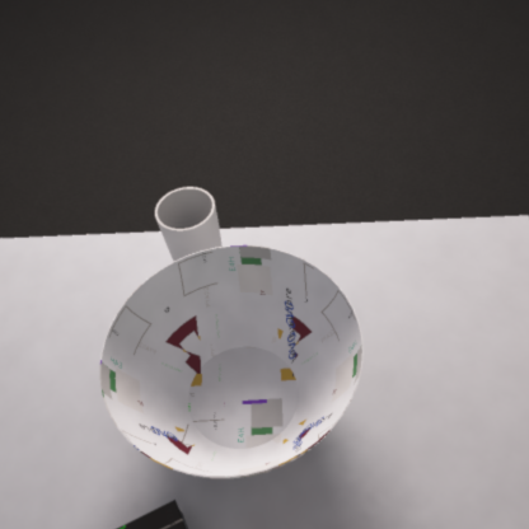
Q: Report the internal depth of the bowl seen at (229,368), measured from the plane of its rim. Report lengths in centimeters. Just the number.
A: 11
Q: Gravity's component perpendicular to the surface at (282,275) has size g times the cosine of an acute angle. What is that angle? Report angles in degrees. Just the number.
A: 64
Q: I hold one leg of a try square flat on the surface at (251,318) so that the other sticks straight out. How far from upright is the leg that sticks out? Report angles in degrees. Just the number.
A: 52
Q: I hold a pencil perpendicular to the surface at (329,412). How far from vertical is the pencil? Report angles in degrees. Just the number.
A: 60
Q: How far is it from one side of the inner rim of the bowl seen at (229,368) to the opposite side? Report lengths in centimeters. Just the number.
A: 25
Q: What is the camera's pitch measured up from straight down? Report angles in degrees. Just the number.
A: 39
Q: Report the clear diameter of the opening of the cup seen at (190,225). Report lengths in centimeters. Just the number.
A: 7
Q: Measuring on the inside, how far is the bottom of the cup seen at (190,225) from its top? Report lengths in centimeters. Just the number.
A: 10
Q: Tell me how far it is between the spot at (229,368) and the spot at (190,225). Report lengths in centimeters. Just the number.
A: 20
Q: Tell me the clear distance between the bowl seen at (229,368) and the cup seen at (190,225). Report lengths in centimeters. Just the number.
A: 4
